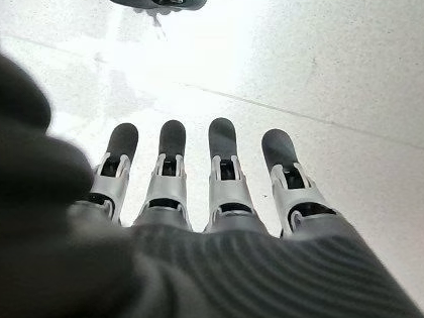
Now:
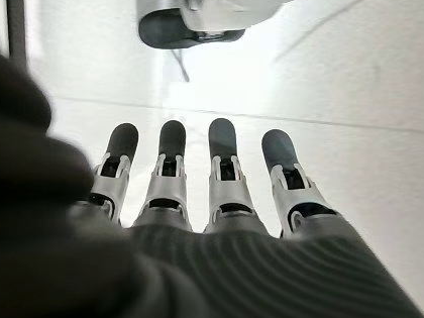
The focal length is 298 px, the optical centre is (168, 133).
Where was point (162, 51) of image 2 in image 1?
[121, 7]
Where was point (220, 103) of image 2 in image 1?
[171, 70]
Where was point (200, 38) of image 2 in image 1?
[160, 1]
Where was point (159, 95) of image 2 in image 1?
[112, 51]
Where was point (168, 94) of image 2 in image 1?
[121, 52]
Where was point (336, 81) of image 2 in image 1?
[278, 67]
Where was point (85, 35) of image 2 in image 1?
out of view
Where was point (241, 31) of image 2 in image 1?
out of view
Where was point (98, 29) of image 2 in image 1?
out of view
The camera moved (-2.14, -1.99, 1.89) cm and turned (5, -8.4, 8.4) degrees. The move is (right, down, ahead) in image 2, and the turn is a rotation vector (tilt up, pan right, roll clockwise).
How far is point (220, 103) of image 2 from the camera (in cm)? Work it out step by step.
Match in image 1: (171, 70)
Lens distortion: small
With the camera's turn undone = (171, 70) rotated by (-5, 8.4, -8.4) degrees = (207, 93)
Disparity in x = 207 - 220 = -13 px
Pixels from centre = 207 - 168 = 39 px
Depth = (focal length * move right - pixels from centre * move ahead) / disparity = (298 * (-2.14) - 39 * 1.89) / (-13) = (-637.72 - 73.71) / (-13) = -711.43 / (-13) = 54.7 cm
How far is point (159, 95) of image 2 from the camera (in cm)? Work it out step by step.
Match in image 1: (112, 51)
Lens distortion: small
With the camera's turn undone = (112, 51) rotated by (-5, 8.4, -8.4) degrees = (148, 85)
Disparity in x = 148 - 159 = -11 px
Pixels from centre = 148 - 168 = -20 px
Depth = (focal length * move right - pixels from centre * move ahead) / disparity = (298 * (-2.14) - (-20) * 1.89) / (-11) = (-637.72 - (-37.8)) / (-11) = -599.92 / (-11) = 54.5 cm
